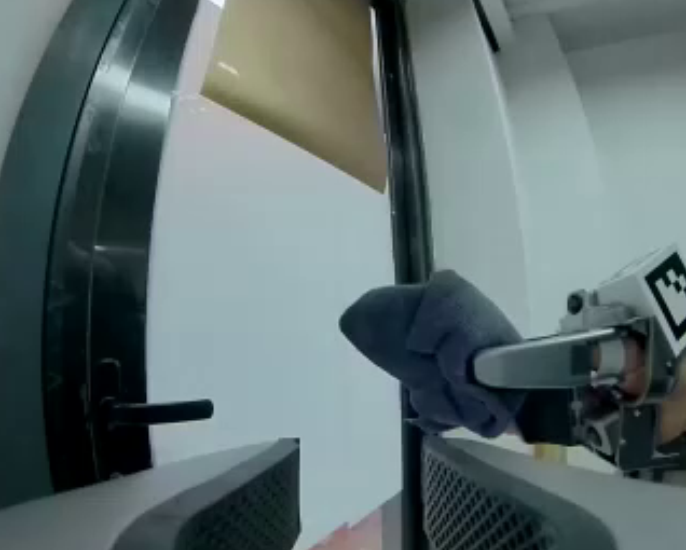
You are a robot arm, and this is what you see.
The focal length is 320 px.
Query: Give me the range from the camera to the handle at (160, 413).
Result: I'd estimate 0.321 m.
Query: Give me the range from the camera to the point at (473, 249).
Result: I'd estimate 0.923 m.
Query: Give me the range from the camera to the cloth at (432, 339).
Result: I'd estimate 0.199 m.
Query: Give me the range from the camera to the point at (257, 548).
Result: I'd estimate 0.081 m.
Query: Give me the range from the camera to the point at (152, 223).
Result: I'd estimate 0.399 m.
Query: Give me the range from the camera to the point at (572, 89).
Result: I'd estimate 1.272 m.
